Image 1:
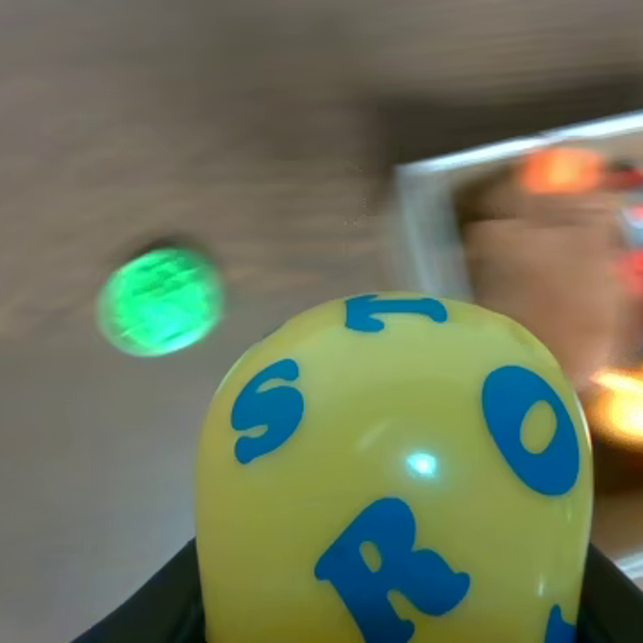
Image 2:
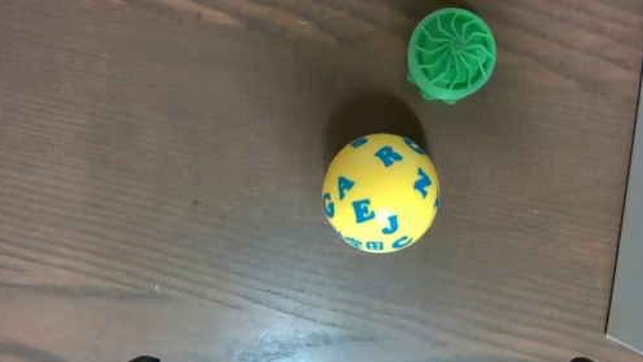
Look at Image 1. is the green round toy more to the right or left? left
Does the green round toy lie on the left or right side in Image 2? right
